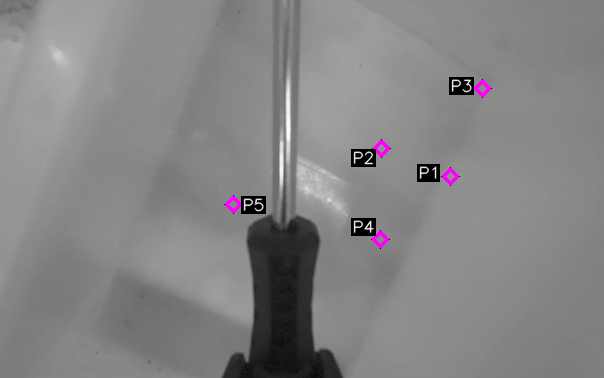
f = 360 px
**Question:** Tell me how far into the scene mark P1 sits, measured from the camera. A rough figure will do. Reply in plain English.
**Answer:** It's 14cm away.

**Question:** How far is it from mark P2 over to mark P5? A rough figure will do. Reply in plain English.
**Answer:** Looks like 6cm.

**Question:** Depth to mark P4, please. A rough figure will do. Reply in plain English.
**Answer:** The depth is 14cm.

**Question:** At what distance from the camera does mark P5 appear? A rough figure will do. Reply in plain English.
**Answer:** Mark P5 sits about 13cm away.

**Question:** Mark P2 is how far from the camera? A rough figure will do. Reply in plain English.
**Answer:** Somewhere near 14cm.

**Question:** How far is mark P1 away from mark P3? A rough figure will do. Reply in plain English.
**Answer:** roughly 3cm

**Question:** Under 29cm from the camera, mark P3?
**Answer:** yes

